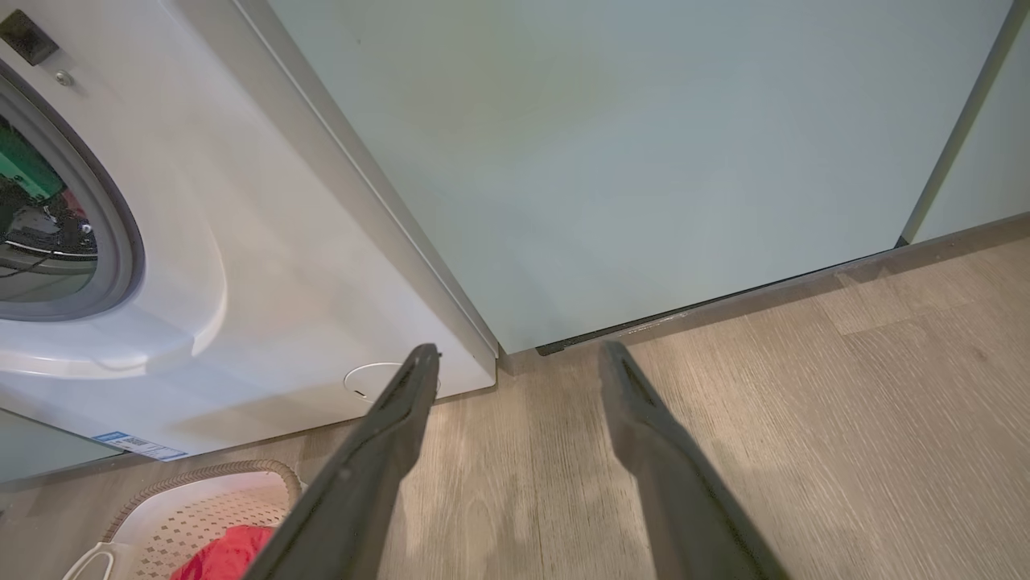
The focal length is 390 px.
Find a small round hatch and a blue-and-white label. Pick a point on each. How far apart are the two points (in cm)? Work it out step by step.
Small round hatch: at (371, 379), depth ~ 46.4 cm
Blue-and-white label: at (133, 442), depth ~ 56.3 cm
Gap in the image plane ~ 41.9 cm
Depth gap = 56.3 - 46.4 = 9.9 cm
Distance = sqrt(gap in the image plane**2 + depth gap**2) = sqrt(41.9**2 + 9.9**2) = 43.1 cm
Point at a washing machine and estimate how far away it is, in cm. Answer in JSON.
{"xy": [266, 265], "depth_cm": 30.7}
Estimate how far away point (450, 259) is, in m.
0.325
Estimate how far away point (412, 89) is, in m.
0.221
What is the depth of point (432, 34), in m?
0.202
